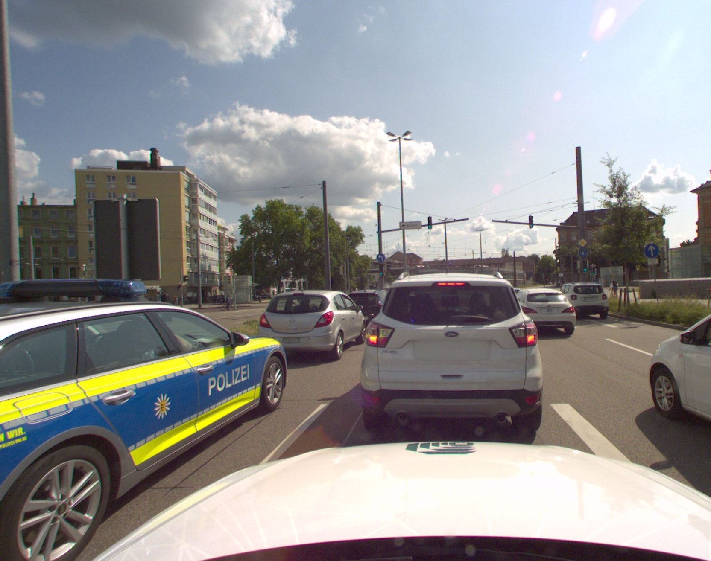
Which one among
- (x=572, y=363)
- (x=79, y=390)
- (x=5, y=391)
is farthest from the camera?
(x=572, y=363)

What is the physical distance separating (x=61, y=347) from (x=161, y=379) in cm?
68

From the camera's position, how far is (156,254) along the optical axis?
9051mm

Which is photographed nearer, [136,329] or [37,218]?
[136,329]

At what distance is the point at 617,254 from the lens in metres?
18.0

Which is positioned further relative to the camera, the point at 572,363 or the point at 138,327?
the point at 572,363

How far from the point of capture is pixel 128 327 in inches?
151

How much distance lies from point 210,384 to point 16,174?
196 inches

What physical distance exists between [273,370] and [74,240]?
279 ft

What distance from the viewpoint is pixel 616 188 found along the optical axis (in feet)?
59.0

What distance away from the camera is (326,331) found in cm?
862

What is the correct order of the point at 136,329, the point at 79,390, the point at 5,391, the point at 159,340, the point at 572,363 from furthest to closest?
the point at 572,363, the point at 136,329, the point at 159,340, the point at 79,390, the point at 5,391

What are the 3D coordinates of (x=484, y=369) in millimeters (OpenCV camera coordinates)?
(1141, 775, 3476)

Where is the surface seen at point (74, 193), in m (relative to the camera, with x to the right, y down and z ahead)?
(-44.42, -14.02, 78.17)

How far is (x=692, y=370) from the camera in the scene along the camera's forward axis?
3.61 meters

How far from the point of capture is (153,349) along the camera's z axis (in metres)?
3.83

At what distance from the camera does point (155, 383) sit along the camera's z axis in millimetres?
3349

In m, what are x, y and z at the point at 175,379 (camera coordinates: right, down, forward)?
(-1.36, 0.77, 3.61)

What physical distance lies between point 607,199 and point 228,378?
814 inches

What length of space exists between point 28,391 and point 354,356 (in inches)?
270

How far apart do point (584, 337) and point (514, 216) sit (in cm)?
1984

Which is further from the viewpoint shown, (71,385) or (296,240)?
(296,240)

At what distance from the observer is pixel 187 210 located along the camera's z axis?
81.9 metres
